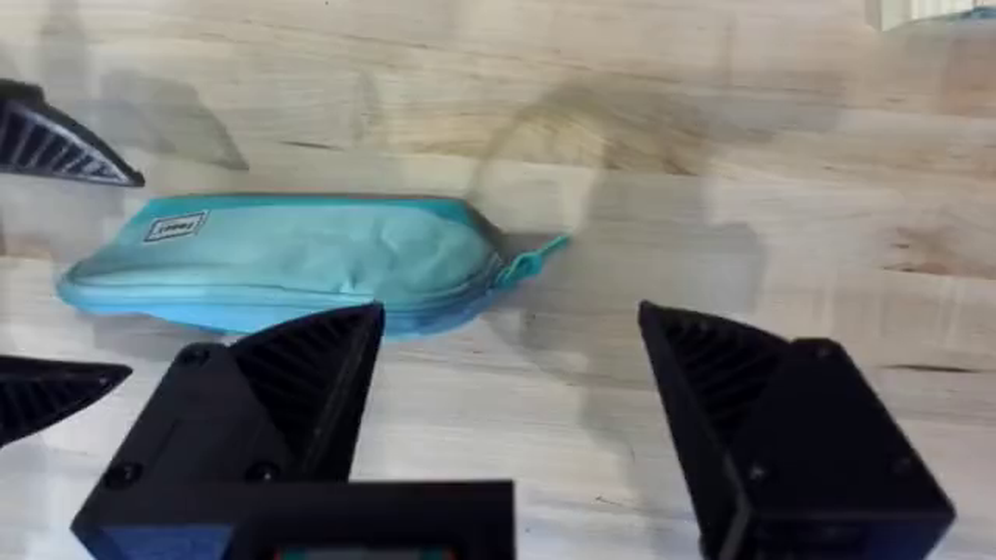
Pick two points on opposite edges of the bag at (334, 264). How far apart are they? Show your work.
True size ≈ 25.1 cm
Endpoints: (85, 257), (539, 270)
Apparent size = √((539 − 85)² + (270 − 257)²) = 454 px
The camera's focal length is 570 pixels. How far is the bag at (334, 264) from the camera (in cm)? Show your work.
Depth = focal length × true size / apparent size = 570 × 25.1 / 454 = 31.5 cm
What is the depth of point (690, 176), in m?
0.339
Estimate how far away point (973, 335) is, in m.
0.343
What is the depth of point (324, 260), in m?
0.287
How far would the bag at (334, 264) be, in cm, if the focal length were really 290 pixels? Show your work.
Depth = focal length × true size / apparent size = 290 × 25.1 / 454 = 16.0 cm
